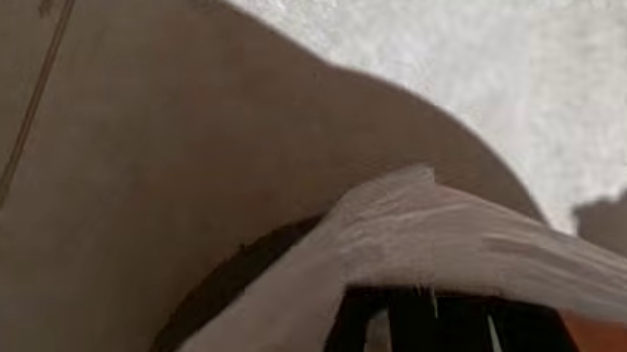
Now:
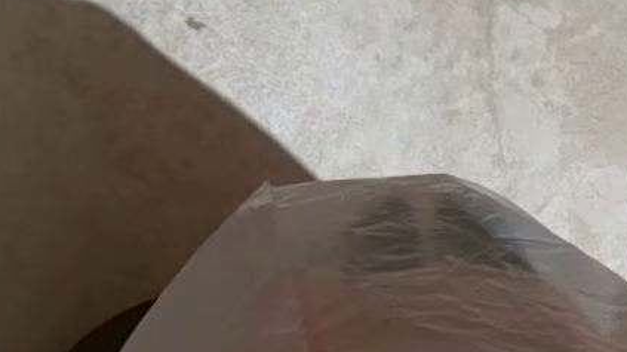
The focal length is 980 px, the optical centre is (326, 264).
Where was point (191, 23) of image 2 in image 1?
out of view
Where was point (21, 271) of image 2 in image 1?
[142, 194]
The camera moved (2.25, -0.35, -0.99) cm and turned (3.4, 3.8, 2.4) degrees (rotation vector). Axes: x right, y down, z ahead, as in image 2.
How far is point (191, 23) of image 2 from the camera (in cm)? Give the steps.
In image 1: out of view, so can't triangulate
Depth ~ 37.6 cm
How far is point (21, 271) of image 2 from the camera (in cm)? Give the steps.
In image 1: (142, 194)
Lens distortion: small
Without the rotation = (142, 194) rotated by (-3.4, -3.8, -2.4) degrees = (73, 261)
Disparity in x = 73 - 21 = 52 px
Pixels from centre = 73 - 326 = -253 px
Depth = (focal length * move right - pixels from centre * move ahead) / disparity = (980 * 2.25 - (-253) * (-0.99)) / 52 = (2205 - 250.47) / 52 = 1954.53 / 52 = 37.6 cm
